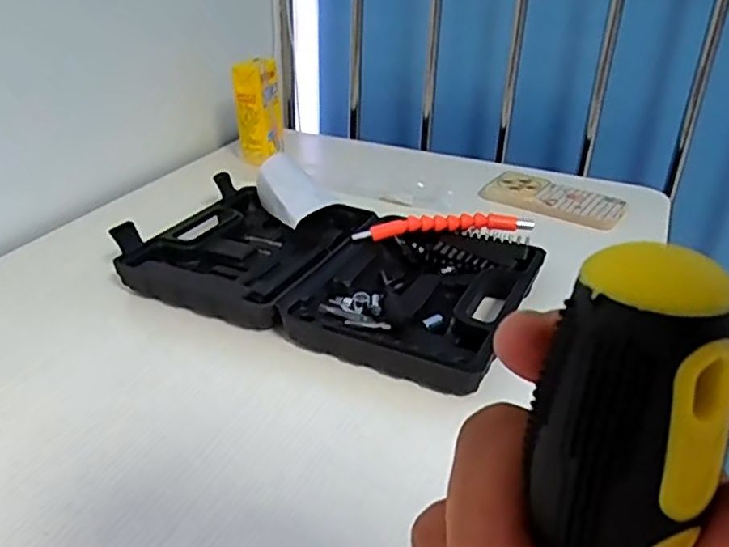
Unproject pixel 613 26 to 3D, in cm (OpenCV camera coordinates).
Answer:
(35.0, -34.7, 90.1)

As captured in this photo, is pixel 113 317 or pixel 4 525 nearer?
pixel 4 525

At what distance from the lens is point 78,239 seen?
663mm

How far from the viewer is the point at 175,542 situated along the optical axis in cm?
35.3

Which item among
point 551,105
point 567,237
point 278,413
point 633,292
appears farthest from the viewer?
point 551,105

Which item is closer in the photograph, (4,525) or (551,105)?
(4,525)

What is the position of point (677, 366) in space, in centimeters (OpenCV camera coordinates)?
(4.3, 1.3, 8.8)

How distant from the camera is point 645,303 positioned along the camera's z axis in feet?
0.286

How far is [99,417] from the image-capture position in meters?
0.439

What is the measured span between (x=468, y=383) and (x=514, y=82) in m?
0.651

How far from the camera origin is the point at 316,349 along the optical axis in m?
0.504

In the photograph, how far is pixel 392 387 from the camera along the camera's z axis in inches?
18.76

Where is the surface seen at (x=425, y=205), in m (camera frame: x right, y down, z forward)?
(0.073, -0.080, 0.763)

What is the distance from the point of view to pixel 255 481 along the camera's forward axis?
38.8 centimetres

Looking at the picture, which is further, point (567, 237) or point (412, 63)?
point (412, 63)

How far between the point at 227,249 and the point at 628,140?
68.8 centimetres

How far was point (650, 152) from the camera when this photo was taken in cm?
99.6

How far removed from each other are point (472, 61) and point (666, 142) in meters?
0.323

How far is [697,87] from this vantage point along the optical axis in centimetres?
95.1

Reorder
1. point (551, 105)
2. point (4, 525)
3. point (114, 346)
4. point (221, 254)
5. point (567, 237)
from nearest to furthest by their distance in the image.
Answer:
point (4, 525), point (114, 346), point (221, 254), point (567, 237), point (551, 105)

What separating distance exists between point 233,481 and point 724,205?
110.6cm

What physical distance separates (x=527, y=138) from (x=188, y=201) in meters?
0.522

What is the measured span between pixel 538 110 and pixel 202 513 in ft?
2.627
